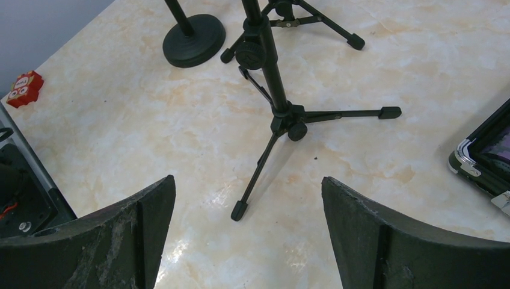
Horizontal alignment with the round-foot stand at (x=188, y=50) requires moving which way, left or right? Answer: To reach the round-foot stand at (x=188, y=50), the hand has to go left.
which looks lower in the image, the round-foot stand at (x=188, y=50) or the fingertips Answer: The fingertips are lower in the image.
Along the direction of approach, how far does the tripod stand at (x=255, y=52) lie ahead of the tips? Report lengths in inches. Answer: Along the tool axis, the tripod stand at (x=255, y=52) sits beyond the tool tip by 3.4in.
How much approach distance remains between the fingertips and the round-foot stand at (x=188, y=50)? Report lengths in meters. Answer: Depth-wise, along the approach, the round-foot stand at (x=188, y=50) lies in front of the fingers by 0.299m.
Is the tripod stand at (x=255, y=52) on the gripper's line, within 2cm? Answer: no
